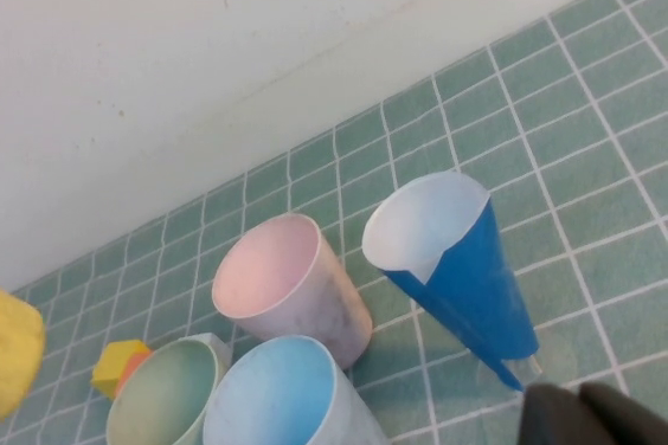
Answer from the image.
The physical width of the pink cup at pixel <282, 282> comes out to 6.0 centimetres.
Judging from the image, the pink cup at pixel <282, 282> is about 10.4 centimetres long.
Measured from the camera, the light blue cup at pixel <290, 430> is 38.7 centimetres away.
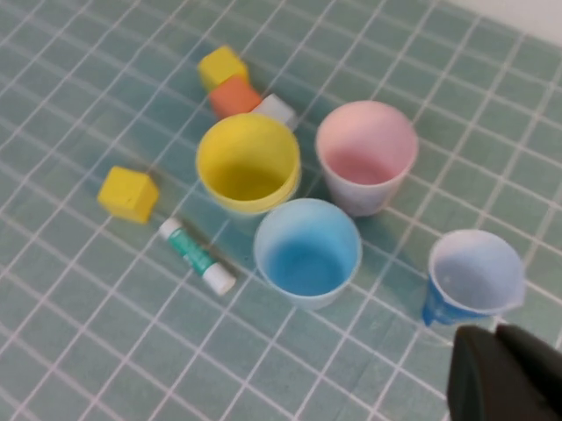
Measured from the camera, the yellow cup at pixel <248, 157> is 45.6 centimetres away.
